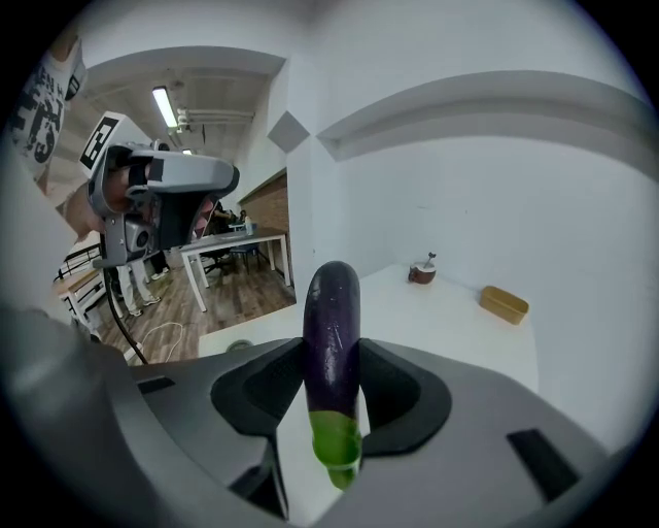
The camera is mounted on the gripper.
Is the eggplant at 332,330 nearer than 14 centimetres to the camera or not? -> yes
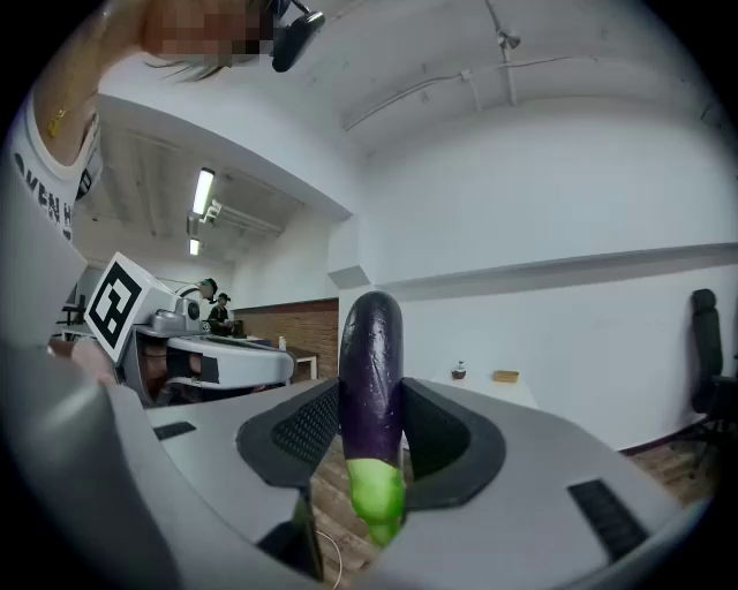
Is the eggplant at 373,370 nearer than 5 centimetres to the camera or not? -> no
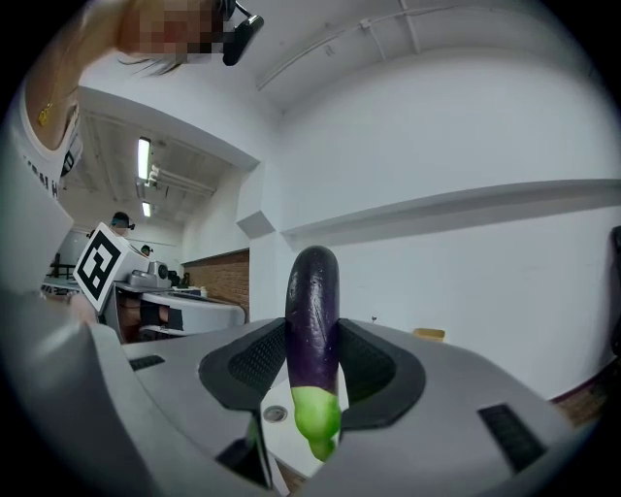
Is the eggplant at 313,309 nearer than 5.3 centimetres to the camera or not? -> no
